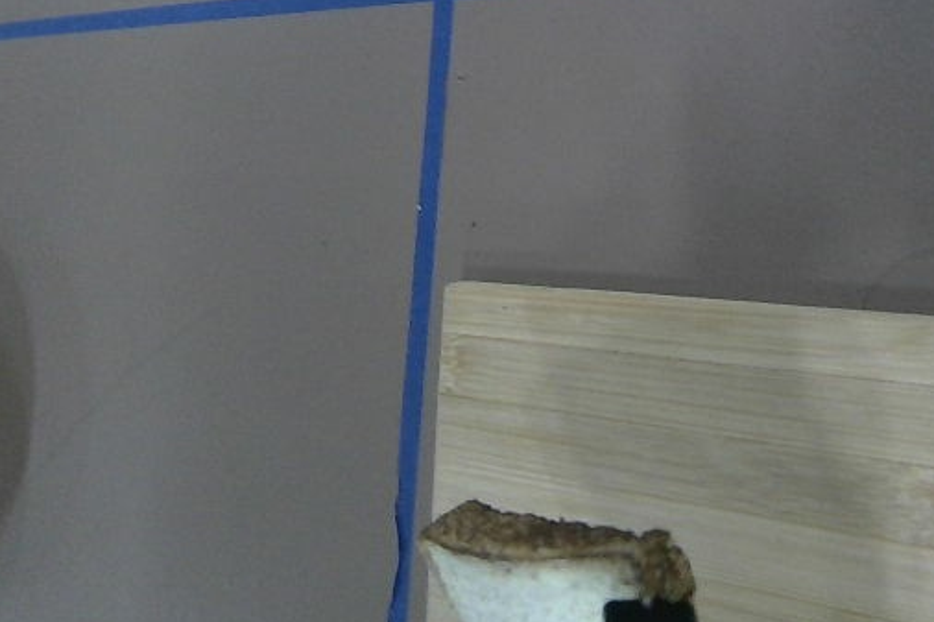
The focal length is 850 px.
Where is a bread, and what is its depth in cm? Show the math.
Location: (512, 571)
Opposite edges: (432, 565), (689, 565)
Apparent size = 689 - 432 = 257 px
True size ≈ 5.0 cm
Depth = focal length · true size / apparent size = 850 · 5.0 / 257 = 16.5 cm
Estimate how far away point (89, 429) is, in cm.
44.5
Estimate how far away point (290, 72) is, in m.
0.40
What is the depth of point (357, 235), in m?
0.37
